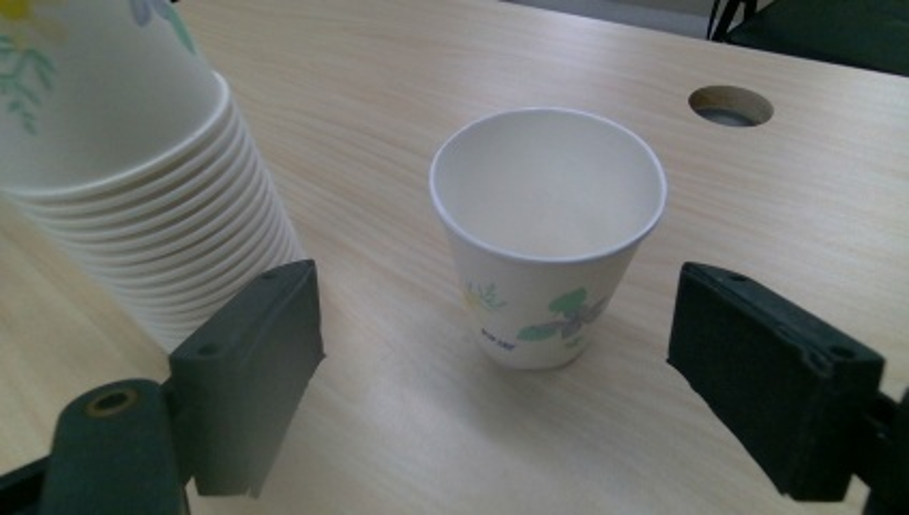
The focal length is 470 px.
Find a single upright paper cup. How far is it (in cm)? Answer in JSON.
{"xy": [549, 230], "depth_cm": 19.8}
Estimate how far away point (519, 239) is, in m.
0.20
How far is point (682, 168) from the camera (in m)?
0.26
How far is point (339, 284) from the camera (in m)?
0.22
